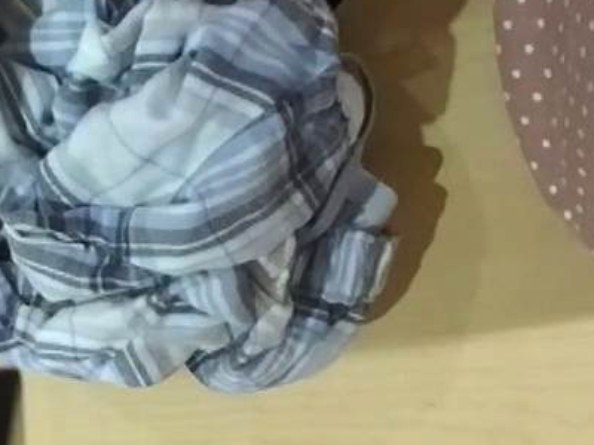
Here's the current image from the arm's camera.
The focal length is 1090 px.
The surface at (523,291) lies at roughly sixty-six centimetres from the camera.
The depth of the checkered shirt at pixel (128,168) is fifty centimetres.
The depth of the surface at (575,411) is sixty-nine centimetres.
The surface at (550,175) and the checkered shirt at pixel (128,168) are twenty-three centimetres apart.
